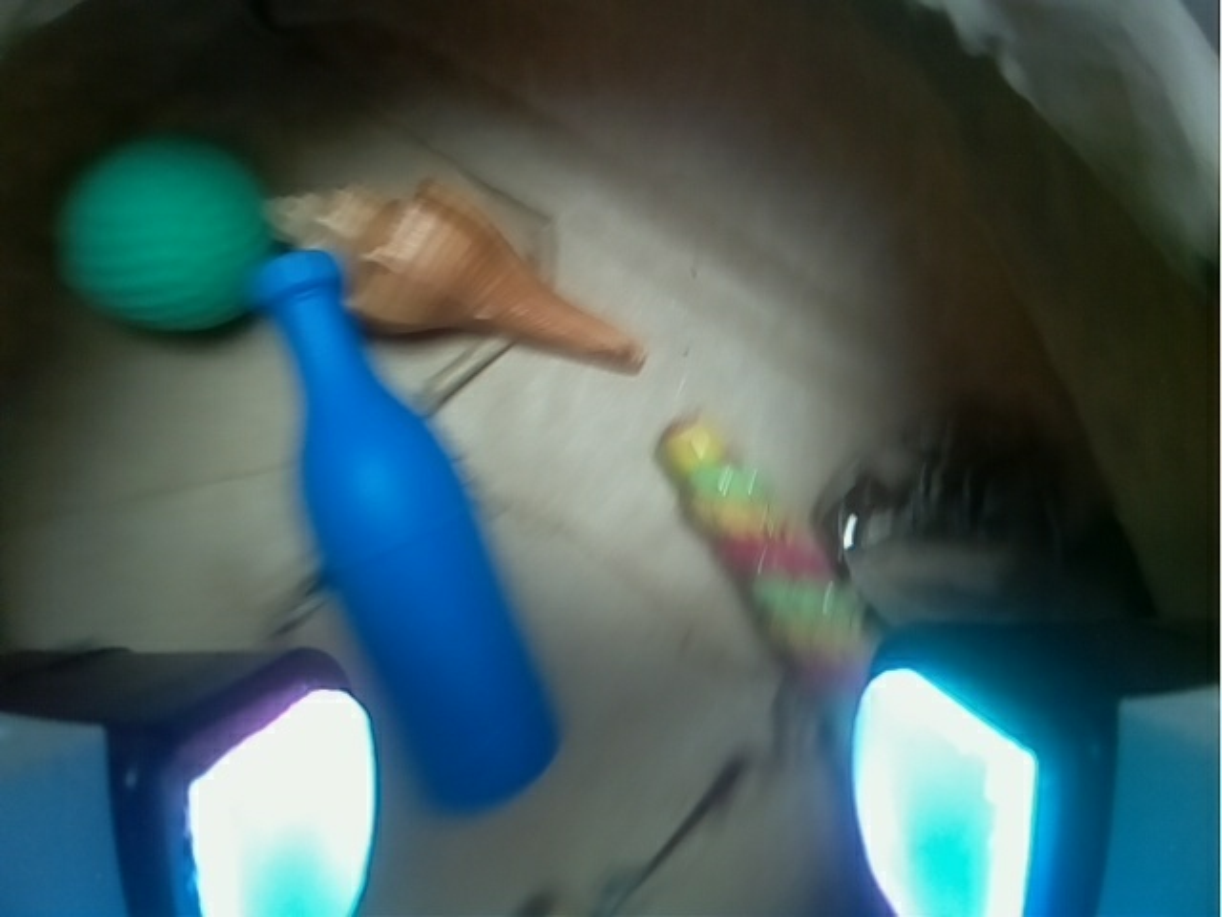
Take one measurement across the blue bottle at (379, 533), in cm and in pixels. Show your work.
Physical span ≈ 3.0 cm
Edges: (321, 557), (468, 497)
Span in the image = √((468 − 321)² + (557 − 497)²) = 159 px
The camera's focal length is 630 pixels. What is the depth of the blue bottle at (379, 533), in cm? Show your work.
Depth = focal length × physical span / span in the image = 630 × 3.0 / 159 = 11.9 cm
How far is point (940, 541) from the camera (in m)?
0.15
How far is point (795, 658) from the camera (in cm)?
14.5
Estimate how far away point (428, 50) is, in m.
0.15
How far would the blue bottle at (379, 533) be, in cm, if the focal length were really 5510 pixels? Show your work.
Depth = focal length × physical span / span in the image = 5510 × 3.0 / 159 = 104.0 cm
